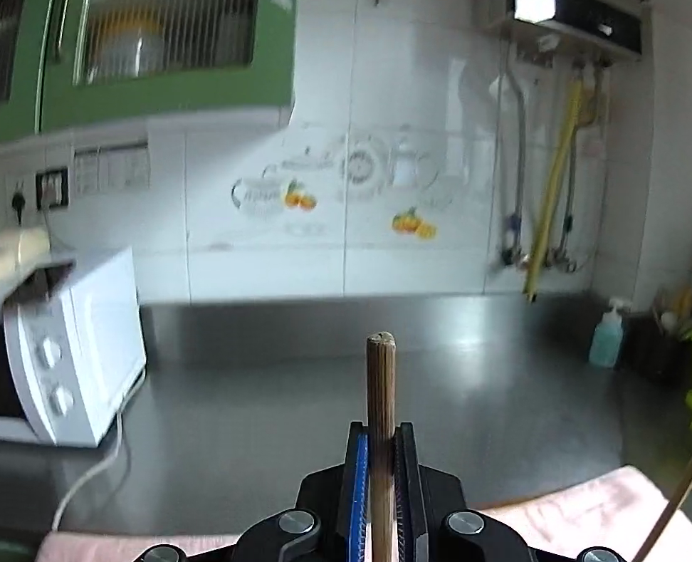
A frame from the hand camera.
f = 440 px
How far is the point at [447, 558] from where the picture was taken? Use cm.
6.4 centimeters.
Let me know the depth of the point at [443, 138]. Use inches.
34.9 inches.
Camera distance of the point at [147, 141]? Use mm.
793 millimeters.
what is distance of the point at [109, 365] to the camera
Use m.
0.639 meters.
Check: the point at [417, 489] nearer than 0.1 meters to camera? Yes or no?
Yes.
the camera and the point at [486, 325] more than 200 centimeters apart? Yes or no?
No.
